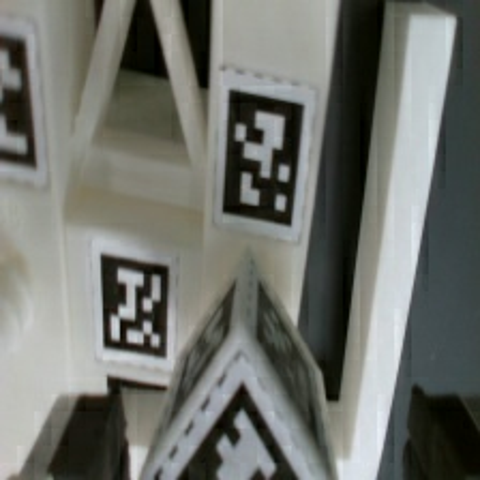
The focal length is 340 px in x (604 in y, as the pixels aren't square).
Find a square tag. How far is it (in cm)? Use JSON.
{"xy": [266, 131], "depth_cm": 8.7}
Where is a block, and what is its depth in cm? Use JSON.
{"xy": [245, 399], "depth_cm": 6.6}
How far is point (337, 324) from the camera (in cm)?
22.6
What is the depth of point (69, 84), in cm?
9.1
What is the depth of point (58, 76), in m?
0.087
